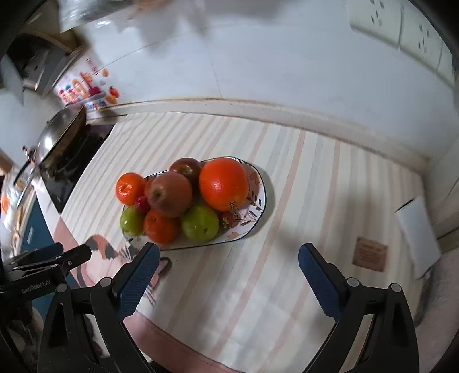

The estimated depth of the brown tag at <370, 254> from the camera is 8.4 inches.
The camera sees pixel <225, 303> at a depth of 9.2 inches.
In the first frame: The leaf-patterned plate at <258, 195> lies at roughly 11.1 inches from the camera.
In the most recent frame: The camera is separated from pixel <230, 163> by 10.0 inches.
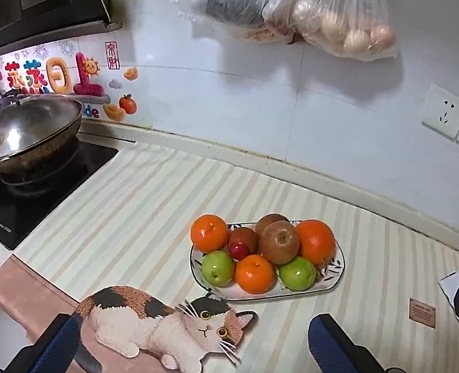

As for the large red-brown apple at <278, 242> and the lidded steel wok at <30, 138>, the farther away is the lidded steel wok.
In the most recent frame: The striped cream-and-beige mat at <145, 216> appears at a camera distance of 21.9 inches.
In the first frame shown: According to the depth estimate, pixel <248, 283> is 9.5 inches from the camera.
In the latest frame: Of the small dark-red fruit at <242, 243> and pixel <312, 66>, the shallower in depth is the small dark-red fruit at <242, 243>.
